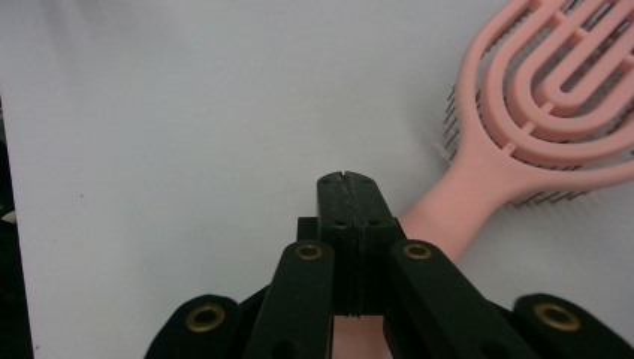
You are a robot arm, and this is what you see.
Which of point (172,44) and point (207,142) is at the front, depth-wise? point (207,142)
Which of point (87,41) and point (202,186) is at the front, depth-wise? point (202,186)
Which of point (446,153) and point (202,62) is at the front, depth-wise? point (446,153)
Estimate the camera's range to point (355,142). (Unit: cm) 15
